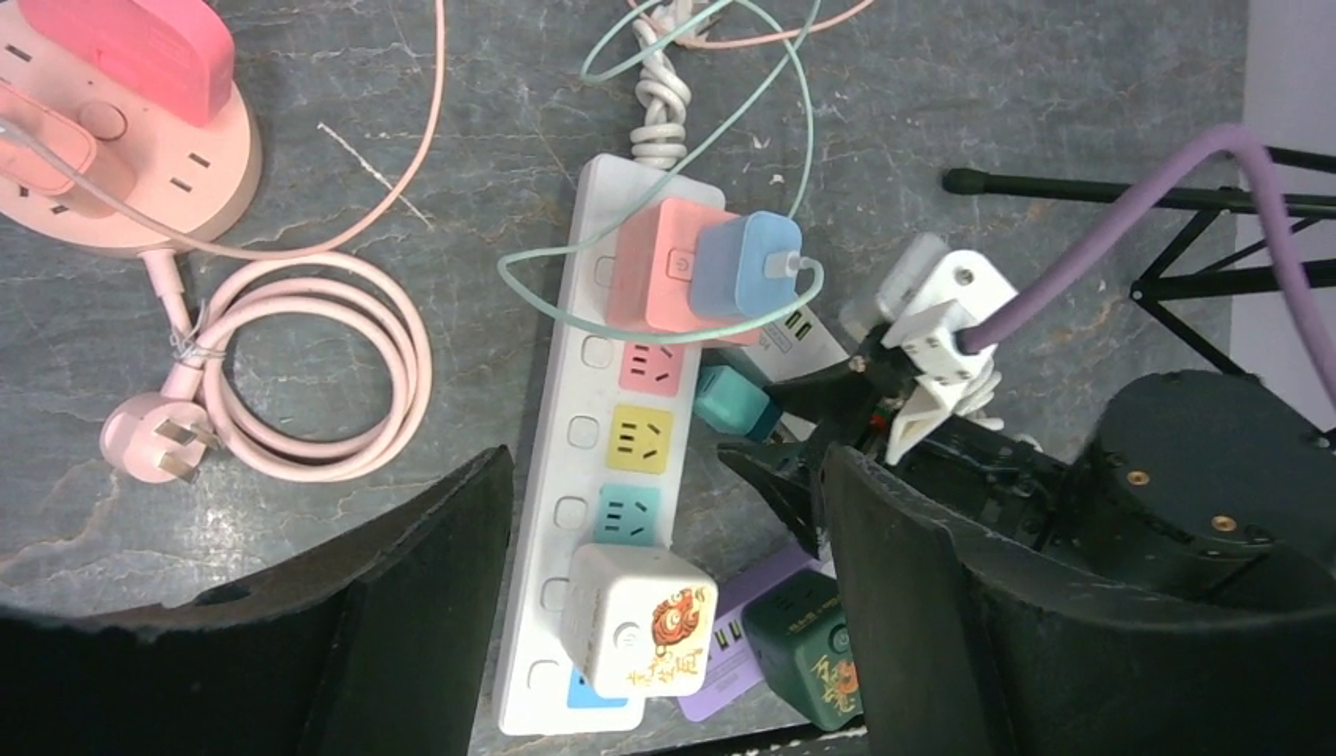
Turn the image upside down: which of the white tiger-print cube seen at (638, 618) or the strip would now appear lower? the strip
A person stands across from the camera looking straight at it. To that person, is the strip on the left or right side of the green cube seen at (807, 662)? right
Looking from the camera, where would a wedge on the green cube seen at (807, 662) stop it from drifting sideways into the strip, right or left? left
